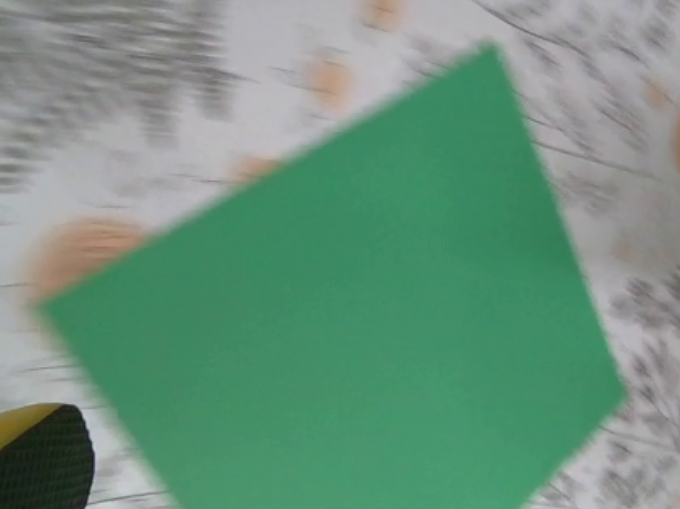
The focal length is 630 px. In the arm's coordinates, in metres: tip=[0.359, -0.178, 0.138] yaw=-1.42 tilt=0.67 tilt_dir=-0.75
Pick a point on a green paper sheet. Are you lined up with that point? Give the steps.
Green paper sheet: at (352, 361)
Where the gripper would land if lowered vertically: (186, 290)
Error right in the picture ≈ 0.059 m
Error up in the picture ≈ -0.033 m
Picture right, in the arm's axes = (cos(yaw), sin(yaw)) = (cos(-1.42), sin(-1.42)) = (0.150, -0.989)
Picture up, in the arm's axes = (-sin(yaw), cos(yaw)) = (0.989, 0.150)
Move = error right * picture right + error up * picture up = 0.059 * (0.150, -0.989) + (-0.033) * (0.989, 0.150) = (-0.024, -0.063) m
Target = tip + move = (0.359, -0.178) + (-0.024, -0.063) = (0.335, -0.241) m
Distance to move = sqrt((-0.024)^2 + (-0.063)^2) = 0.067 m
Lined up (within 0.02 m)? 0.067 >= 0.02, so no
